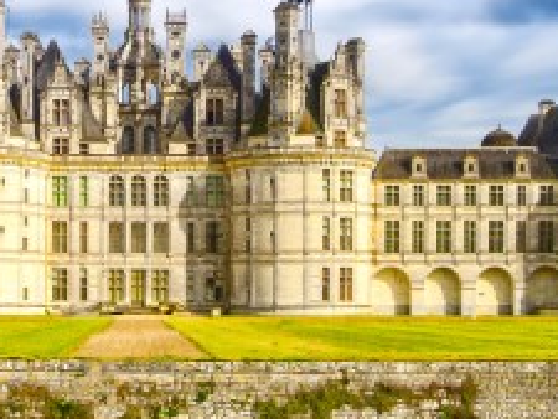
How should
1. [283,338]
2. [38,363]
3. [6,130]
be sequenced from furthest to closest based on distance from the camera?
[6,130] → [283,338] → [38,363]

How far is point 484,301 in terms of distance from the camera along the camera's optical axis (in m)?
75.9

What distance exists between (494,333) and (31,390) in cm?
1806

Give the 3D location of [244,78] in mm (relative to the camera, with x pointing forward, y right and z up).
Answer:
(75755, -1623, 6095)

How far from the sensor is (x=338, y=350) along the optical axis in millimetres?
39652

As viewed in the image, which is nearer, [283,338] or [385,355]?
[385,355]

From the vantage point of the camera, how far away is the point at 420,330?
50829 mm

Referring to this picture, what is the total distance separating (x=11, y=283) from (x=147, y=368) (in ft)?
120

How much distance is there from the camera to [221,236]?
74610 mm

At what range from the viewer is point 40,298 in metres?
72.2

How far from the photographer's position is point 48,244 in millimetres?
73878

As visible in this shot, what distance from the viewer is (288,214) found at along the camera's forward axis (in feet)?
233

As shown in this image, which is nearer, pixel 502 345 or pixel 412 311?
pixel 502 345

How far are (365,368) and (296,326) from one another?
20.9 m

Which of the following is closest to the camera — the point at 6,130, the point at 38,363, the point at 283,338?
the point at 38,363

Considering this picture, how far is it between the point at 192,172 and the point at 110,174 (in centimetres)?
375

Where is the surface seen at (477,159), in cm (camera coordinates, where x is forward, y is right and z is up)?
(7564, 901, 228)

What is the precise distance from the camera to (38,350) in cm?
3872

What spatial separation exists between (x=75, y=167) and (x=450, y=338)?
3227cm

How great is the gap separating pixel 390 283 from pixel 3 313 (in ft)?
59.1

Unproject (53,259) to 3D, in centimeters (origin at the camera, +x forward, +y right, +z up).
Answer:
(7423, -1032, -228)

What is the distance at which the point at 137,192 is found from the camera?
74786 mm

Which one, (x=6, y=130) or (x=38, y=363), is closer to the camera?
(x=38, y=363)
